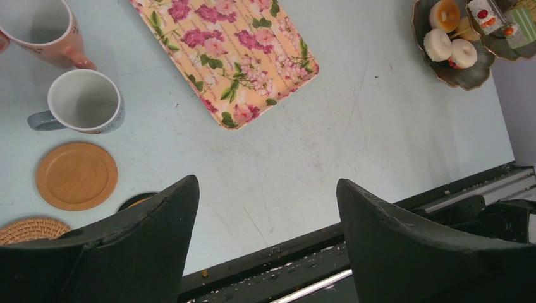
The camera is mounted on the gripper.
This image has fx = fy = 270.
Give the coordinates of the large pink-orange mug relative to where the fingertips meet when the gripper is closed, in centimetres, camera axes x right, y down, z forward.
(-26.7, -16.5, 16.7)
